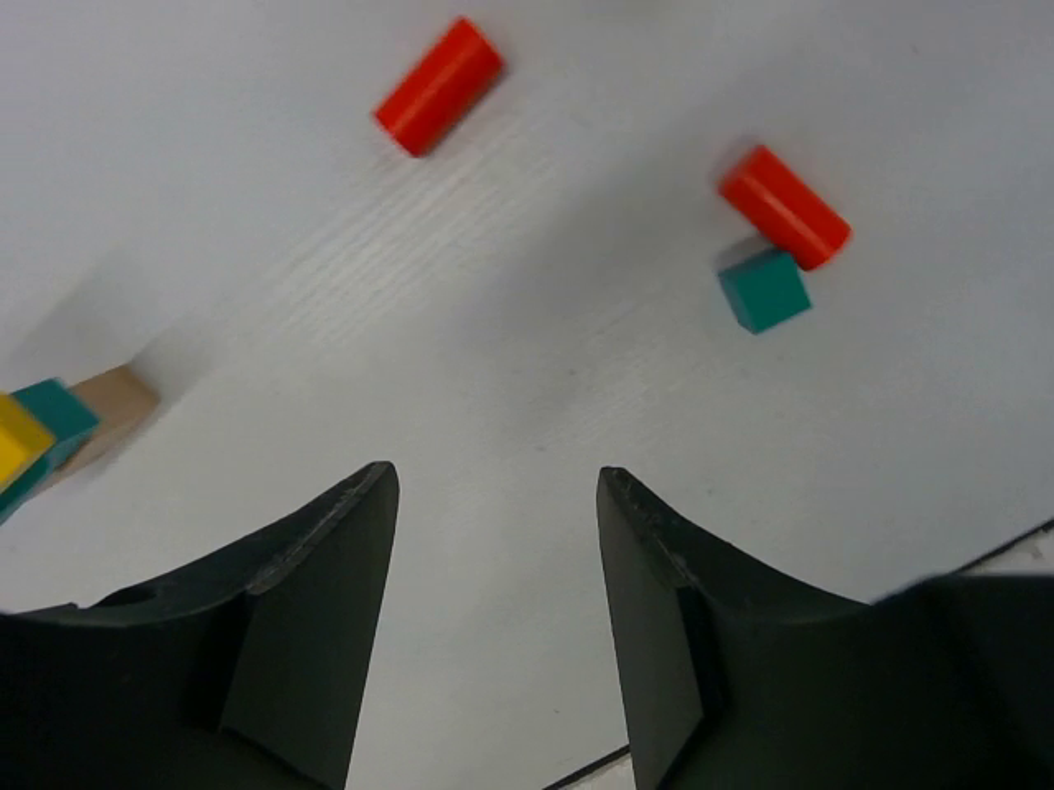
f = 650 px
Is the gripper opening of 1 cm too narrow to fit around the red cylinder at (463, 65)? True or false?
true
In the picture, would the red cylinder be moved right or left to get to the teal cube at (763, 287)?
right
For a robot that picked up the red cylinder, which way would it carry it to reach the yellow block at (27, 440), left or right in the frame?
left
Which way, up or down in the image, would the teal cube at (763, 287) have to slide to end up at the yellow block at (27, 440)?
down
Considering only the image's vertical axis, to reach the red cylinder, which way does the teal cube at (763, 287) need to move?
up
